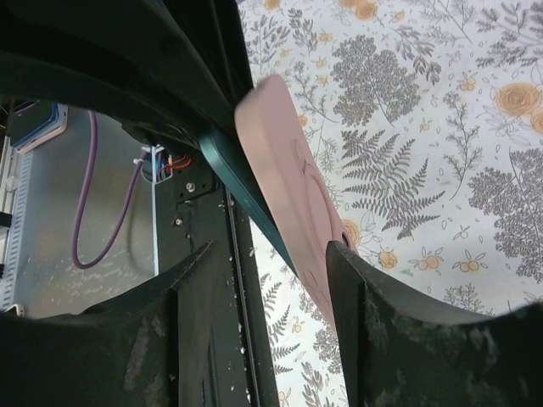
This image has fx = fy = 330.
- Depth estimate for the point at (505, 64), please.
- 36.8 cm
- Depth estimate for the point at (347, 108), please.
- 43.4 cm
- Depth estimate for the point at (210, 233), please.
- 46.2 cm
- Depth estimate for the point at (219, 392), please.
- 38.9 cm
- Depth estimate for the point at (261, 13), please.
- 55.9 cm
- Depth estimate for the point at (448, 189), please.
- 35.4 cm
